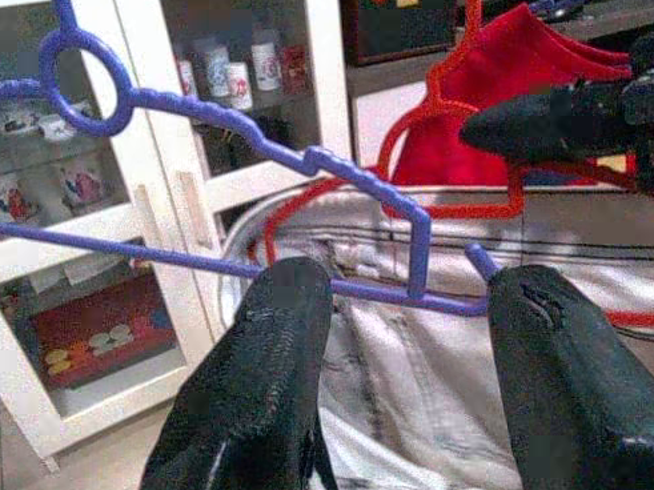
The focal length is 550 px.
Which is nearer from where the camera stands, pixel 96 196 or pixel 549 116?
pixel 549 116

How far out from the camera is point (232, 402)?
64mm

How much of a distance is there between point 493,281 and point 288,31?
938mm

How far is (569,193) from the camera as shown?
0.879 ft

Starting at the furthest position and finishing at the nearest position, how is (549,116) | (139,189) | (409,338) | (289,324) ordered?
(139,189) → (409,338) → (549,116) → (289,324)

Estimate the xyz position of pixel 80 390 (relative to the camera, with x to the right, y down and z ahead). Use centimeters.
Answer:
(-45.9, 27.3, 104.7)

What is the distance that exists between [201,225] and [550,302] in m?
0.89

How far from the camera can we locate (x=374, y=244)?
340 millimetres

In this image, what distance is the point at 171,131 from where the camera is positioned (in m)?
0.86

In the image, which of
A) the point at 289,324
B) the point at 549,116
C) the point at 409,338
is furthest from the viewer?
the point at 409,338

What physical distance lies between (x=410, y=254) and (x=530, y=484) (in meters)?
0.14

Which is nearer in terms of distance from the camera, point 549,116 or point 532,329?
point 532,329

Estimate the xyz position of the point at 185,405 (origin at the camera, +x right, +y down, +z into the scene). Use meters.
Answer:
(-0.017, 0.019, 0.066)

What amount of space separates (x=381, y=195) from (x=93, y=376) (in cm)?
102.1

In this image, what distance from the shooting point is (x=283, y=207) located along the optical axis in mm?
357

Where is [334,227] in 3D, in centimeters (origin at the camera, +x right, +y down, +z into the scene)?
(0.6, -1.1, 35.2)

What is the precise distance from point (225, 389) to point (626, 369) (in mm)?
49

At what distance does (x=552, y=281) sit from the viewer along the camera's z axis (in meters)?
0.08

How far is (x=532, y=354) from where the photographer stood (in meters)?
0.08

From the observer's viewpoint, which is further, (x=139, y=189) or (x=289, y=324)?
(x=139, y=189)

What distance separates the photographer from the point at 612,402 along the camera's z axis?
0.197ft

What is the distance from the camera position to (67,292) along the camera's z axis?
931mm

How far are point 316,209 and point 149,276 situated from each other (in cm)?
75.6
